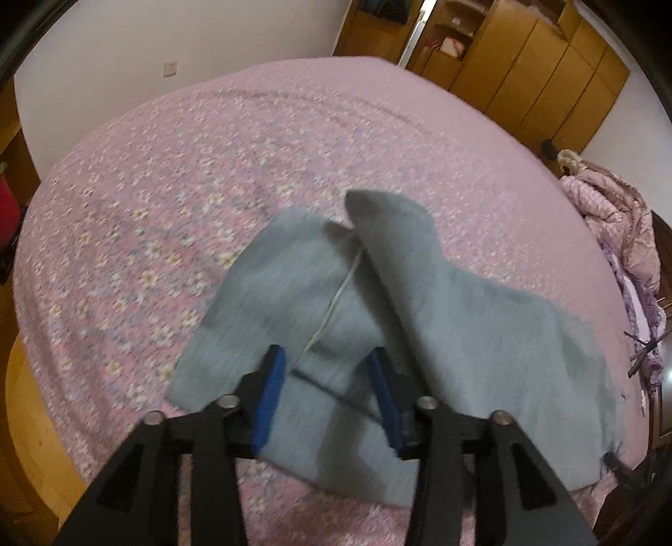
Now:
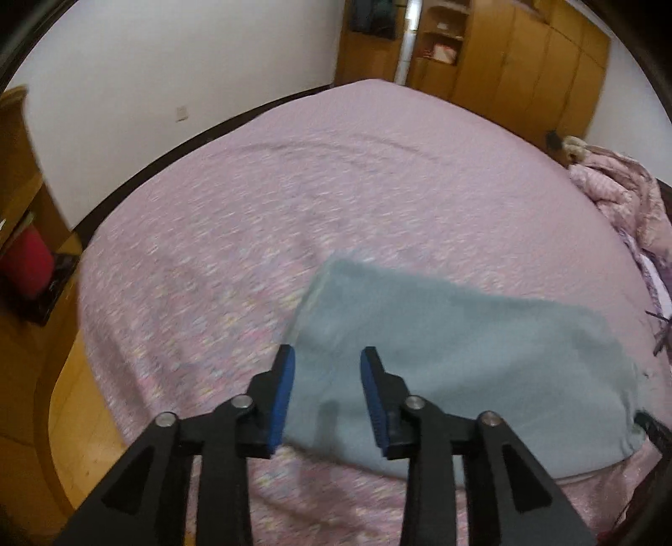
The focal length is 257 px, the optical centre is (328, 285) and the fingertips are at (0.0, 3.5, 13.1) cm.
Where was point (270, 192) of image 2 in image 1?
[231, 135]
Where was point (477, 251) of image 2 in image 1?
[467, 232]
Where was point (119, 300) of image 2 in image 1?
[46, 249]
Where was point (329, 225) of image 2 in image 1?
[293, 175]
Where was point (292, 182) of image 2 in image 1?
[259, 128]
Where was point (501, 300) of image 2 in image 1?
[499, 289]
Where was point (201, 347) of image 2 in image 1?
[112, 312]
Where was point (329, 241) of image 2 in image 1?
[290, 193]
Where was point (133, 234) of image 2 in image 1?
[75, 176]
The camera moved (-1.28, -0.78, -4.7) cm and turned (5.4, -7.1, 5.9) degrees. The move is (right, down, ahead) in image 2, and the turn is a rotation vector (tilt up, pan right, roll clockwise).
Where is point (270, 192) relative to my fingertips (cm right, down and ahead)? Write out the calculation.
In image 1: (231, 135)
Lens distortion: too large to triangulate
Depth ~ 26.7 cm
Right of the camera ~ -6.4 cm
Down from the camera ~ -10.3 cm
Offset = (right, down, depth) - fingertips = (-6.4, -10.3, 26.7) - (0.0, 3.5, 13.1) = (-6.4, -13.8, 13.6) cm
Would closing now pinch that exact spot? no
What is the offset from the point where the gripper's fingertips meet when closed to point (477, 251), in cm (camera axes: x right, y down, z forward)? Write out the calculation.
In image 1: (467, 232)
Lens distortion: too large to triangulate
Depth ~ 25.5 cm
Right of the camera ~ 17.0 cm
Down from the camera ~ -3.9 cm
Offset = (right, down, depth) - fingertips = (17.0, -3.9, 25.5) - (0.0, 3.5, 13.1) = (17.0, -7.4, 12.4) cm
Would closing now pinch that exact spot? no
